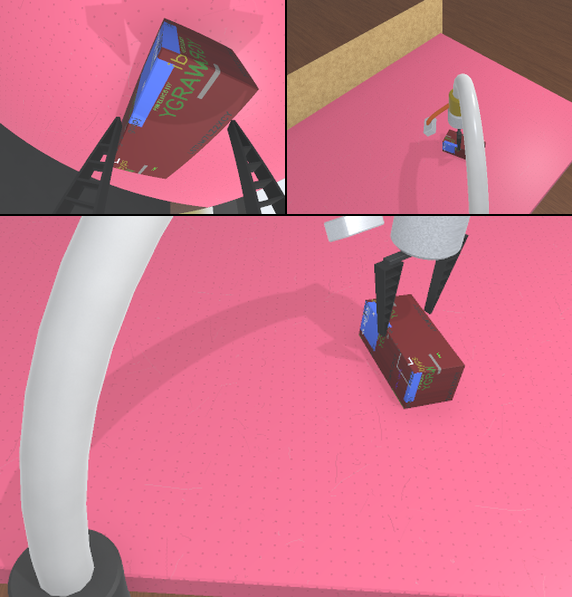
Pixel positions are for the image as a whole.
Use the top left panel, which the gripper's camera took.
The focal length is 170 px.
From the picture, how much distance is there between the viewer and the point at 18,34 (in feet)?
0.44

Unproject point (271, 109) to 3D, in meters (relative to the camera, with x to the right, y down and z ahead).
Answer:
(0.153, 0.009, 0.162)

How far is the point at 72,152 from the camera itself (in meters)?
0.28

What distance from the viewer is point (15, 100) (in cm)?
20.9

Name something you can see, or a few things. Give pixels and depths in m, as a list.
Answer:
- box (180,101): 0.093 m

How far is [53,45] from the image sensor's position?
139 mm

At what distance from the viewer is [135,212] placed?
57.8 centimetres

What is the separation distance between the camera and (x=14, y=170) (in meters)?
0.40

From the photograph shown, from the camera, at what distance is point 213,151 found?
23.0 cm

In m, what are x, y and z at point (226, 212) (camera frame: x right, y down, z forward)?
(0.614, 0.864, 1.046)

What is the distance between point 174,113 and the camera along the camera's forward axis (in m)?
0.10

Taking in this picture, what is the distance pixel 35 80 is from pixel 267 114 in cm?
28.3
